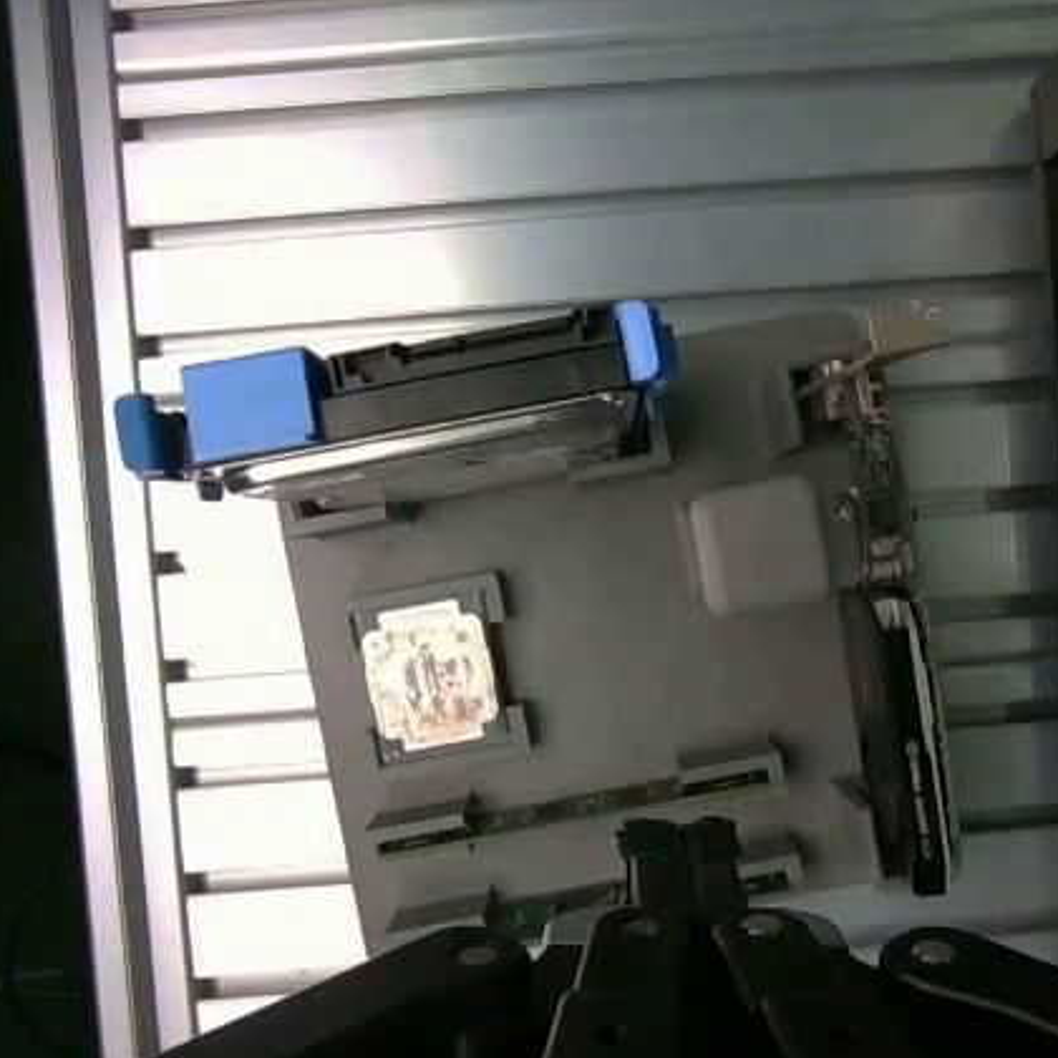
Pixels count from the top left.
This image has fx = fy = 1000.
**Any idea how wide the silver processor chip is, in centimetres? Number only.**
4.4

**So how far away from us is the silver processor chip in this picture, in centimetres? Number only.**
34.4

